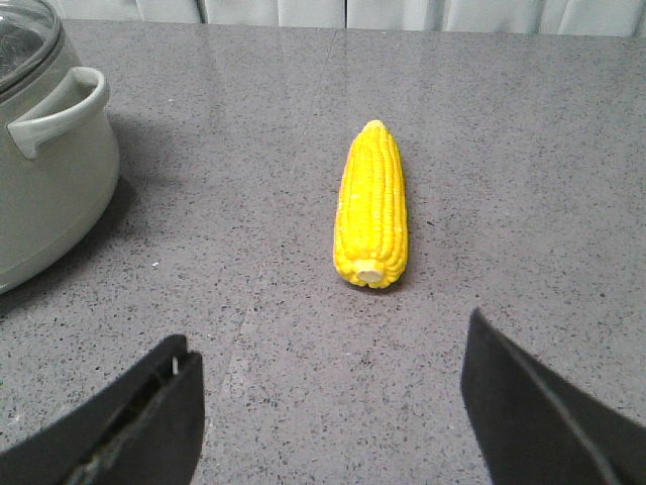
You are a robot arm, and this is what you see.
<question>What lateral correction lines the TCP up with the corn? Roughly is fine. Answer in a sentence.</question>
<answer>The lateral shift required before the jaws line up with the corn is 0.03 m right.</answer>
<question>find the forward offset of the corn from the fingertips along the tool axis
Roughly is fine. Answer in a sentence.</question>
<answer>Ignoring sideways offset, the corn is ahead of the fingertips along the tool axis by 0.21 m.</answer>
